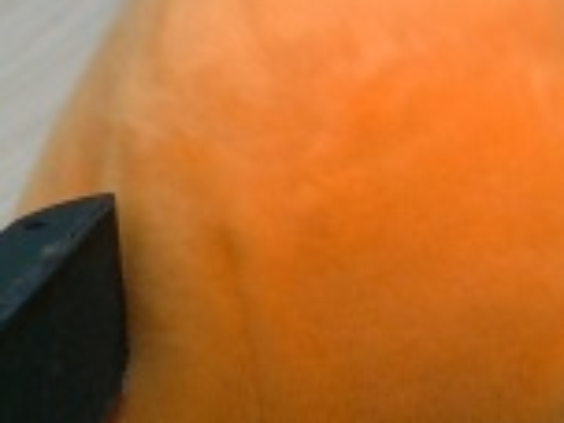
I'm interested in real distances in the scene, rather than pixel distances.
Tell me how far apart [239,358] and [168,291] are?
0.036ft

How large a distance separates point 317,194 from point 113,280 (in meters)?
0.03

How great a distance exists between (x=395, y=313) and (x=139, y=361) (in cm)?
3.0

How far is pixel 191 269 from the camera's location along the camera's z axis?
92mm

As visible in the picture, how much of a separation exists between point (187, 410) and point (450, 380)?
0.03 meters

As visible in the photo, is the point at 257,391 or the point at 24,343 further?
the point at 257,391

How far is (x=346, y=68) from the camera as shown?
11.4 cm

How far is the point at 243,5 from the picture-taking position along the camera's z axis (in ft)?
0.40

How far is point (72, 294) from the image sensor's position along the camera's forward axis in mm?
82

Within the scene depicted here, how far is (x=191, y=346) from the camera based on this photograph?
0.298ft

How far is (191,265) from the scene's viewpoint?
0.301 ft

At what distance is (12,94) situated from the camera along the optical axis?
298 mm

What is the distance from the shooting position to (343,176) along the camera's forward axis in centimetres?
10.9

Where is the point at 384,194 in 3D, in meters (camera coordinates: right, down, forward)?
(0.013, -0.002, 0.104)

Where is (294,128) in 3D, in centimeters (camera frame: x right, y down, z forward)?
(0.2, -1.2, 11.3)

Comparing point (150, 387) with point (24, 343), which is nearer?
point (24, 343)

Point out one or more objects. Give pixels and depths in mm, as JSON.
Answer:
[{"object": "plush", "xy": [417, 205], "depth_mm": 99}]
